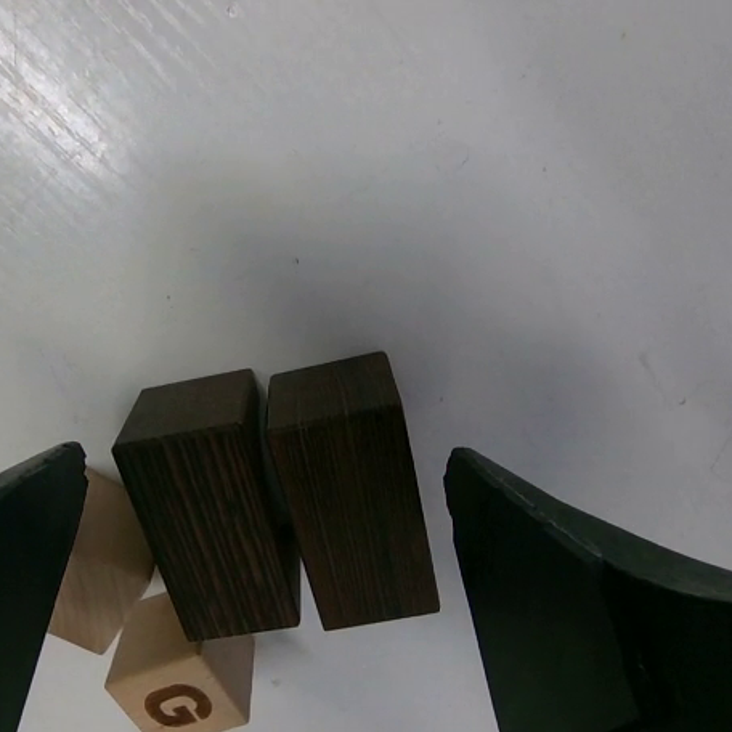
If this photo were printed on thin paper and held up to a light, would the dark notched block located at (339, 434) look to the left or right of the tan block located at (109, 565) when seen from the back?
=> Left.
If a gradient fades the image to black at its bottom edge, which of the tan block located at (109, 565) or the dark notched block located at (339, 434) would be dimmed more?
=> The tan block.
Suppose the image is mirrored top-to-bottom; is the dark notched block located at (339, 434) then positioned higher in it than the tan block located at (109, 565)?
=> No.
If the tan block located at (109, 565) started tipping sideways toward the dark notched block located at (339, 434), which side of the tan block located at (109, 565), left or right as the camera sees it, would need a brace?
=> Right.
